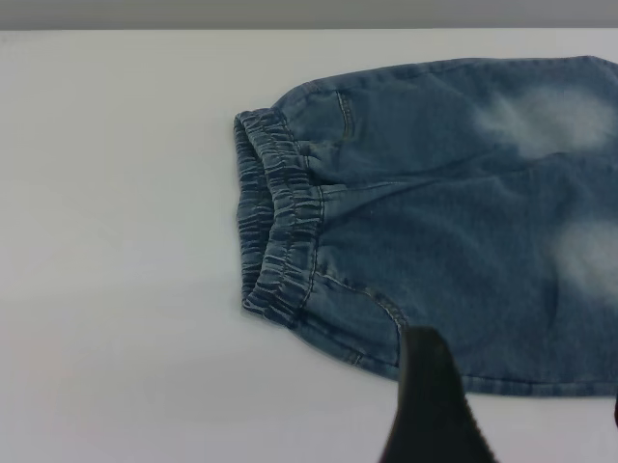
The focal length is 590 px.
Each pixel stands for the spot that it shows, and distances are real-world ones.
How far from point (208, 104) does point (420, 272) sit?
0.933 ft

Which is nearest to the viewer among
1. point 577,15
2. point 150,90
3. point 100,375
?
point 100,375

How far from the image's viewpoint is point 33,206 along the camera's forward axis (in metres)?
0.514

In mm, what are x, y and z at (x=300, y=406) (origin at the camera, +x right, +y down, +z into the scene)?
(-11, 124, 436)

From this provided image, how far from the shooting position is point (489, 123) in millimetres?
637

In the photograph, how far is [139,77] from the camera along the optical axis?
627 millimetres

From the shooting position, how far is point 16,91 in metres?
0.593

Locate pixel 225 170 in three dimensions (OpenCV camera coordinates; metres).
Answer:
(-0.086, -0.066, 0.564)

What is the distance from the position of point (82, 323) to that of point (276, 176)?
0.209 m

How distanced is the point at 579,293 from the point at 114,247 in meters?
0.399

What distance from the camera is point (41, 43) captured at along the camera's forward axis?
64.0cm

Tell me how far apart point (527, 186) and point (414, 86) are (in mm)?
174

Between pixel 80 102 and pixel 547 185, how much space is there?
0.467 m

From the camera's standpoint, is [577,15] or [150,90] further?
[577,15]

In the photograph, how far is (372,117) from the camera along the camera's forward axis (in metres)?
0.619

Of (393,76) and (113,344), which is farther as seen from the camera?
(393,76)

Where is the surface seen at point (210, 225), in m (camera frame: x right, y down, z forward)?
(-0.093, -0.012, 0.525)

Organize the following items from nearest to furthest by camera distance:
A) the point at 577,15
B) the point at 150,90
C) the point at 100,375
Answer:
1. the point at 100,375
2. the point at 150,90
3. the point at 577,15

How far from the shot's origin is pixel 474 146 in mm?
603

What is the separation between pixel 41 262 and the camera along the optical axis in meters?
0.483

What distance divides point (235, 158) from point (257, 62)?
0.497ft

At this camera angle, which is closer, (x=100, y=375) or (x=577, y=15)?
(x=100, y=375)

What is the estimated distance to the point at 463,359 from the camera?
18.34 inches
